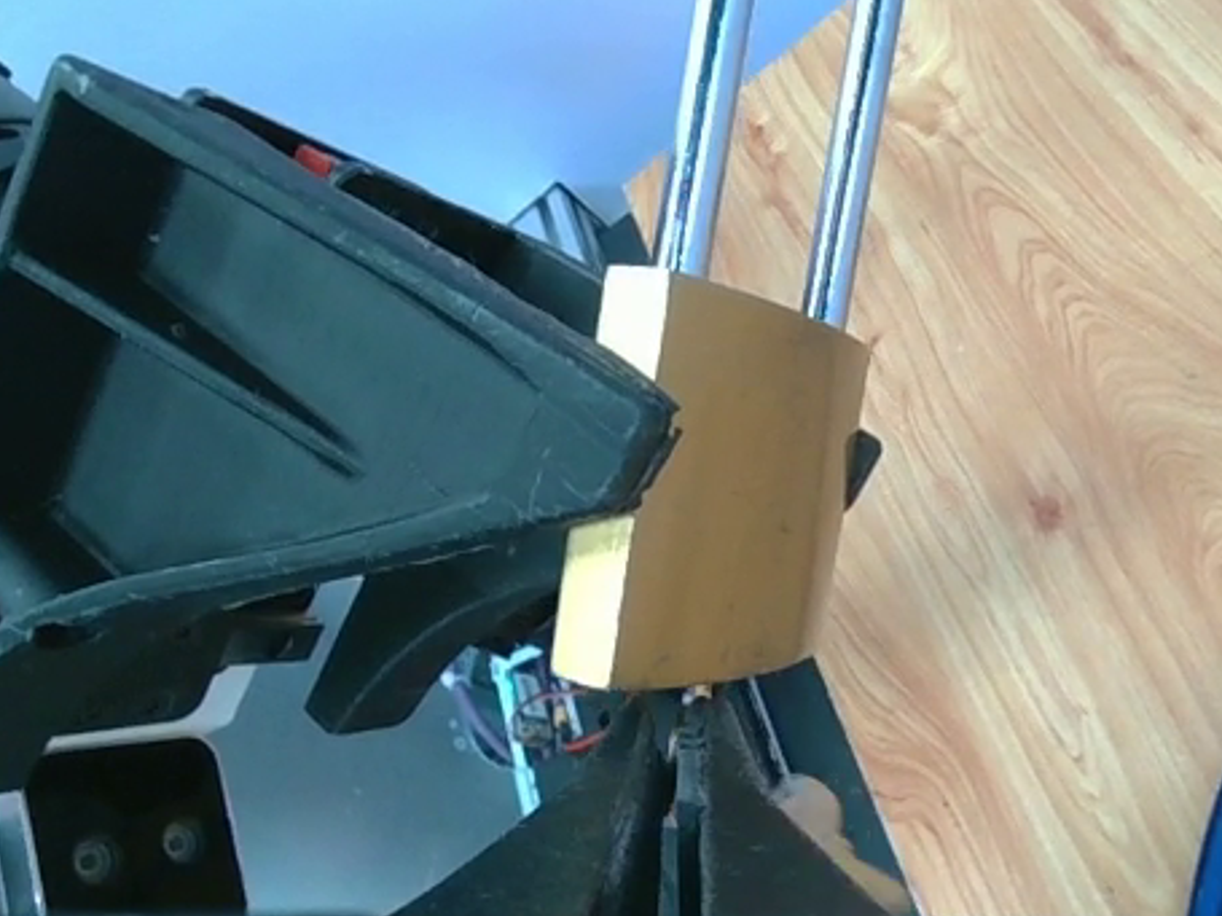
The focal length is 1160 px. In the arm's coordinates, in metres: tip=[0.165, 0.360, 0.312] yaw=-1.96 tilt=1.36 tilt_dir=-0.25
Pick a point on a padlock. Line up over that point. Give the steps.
Padlock: pixel (694, 592)
Going straight down, the gripper lands at: (681, 724)
Offset right in the picture ≈ 0.016 m
Offset up in the picture ≈ 0.006 m
Picture right, in the arm's axes = (cos(yaw), sin(yaw)) = (cos(-1.96), sin(-1.96)) = (-0.379, -0.925)
Picture up, in the arm's axes = (-sin(yaw), cos(yaw)) = (0.925, -0.379)
Move = offset right · picture right + offset up · picture up = 0.016 · (-0.379, -0.925) + 0.006 · (0.925, -0.379) = (-0.001, -0.017) m
New position = tip + move = (0.165, 0.360) + (-0.001, -0.017) = (0.164, 0.343) m
Distance to move = √((-0.001)² + (-0.017)²) = 0.017 m
Lined up before moving (within 0.02 m)? 0.017 < 0.02, so yes
